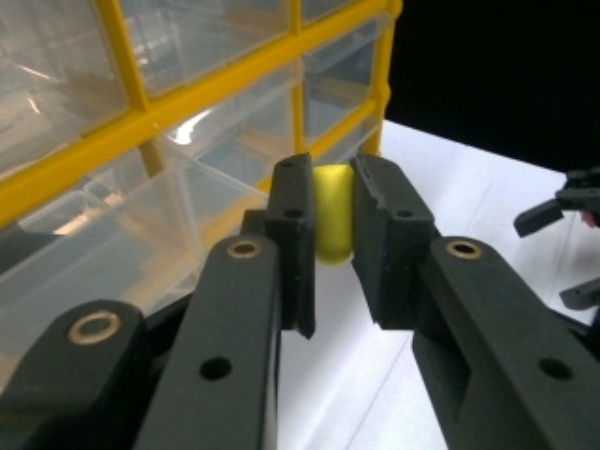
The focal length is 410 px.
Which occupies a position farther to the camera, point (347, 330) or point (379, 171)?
point (347, 330)

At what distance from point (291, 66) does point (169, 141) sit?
4.06 inches

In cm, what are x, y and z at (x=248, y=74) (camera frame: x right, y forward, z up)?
(-3.0, 23.4, 8.7)

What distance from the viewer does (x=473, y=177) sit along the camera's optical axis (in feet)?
1.623

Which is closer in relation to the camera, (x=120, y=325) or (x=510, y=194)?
(x=120, y=325)

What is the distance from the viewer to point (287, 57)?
25.7 centimetres

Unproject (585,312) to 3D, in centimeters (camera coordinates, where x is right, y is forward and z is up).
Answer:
(24.4, 34.2, -7.4)

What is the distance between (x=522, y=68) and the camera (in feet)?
3.238

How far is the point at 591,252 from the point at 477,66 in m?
0.793

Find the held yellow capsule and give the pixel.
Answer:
[334,214]

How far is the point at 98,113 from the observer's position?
17.9 centimetres

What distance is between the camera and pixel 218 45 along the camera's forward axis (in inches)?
8.56

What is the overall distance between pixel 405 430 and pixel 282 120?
0.239 metres

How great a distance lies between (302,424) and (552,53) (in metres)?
1.026

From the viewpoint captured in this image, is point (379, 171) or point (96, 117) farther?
point (96, 117)

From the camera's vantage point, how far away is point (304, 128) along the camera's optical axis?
315mm

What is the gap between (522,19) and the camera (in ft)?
3.083

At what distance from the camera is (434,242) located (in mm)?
79
